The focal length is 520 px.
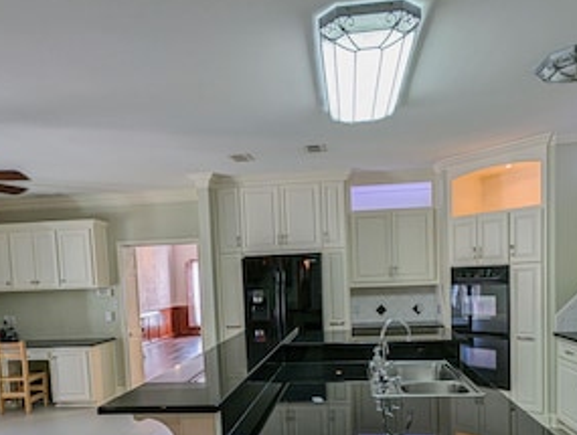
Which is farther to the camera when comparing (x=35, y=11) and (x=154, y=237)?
(x=154, y=237)

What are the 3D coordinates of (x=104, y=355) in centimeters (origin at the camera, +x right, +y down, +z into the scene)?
(-230, 175, 628)

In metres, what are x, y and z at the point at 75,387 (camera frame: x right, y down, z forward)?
(-2.60, 2.11, 6.09)

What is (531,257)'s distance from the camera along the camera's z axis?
456 centimetres

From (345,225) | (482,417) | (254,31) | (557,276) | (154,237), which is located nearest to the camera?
(482,417)

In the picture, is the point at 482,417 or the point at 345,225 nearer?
the point at 482,417

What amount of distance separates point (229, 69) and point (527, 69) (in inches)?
64.5

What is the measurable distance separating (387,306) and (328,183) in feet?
4.99

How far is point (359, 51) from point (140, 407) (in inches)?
70.4

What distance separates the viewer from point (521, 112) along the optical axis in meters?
3.87

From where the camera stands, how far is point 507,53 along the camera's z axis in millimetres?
2813

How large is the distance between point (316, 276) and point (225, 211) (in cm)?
124

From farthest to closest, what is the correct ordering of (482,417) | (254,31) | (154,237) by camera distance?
(154,237) → (254,31) → (482,417)

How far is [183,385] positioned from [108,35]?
1570mm

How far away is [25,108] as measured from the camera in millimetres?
3371

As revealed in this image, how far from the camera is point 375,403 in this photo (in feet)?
7.70

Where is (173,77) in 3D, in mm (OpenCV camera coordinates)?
(-618, -711, 2975)

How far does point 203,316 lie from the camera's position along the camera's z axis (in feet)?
19.2

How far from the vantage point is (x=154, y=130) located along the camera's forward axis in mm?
3917

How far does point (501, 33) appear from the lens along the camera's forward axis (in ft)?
8.45

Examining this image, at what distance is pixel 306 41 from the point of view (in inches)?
102

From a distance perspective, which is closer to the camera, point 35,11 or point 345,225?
point 35,11

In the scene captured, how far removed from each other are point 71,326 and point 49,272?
78cm
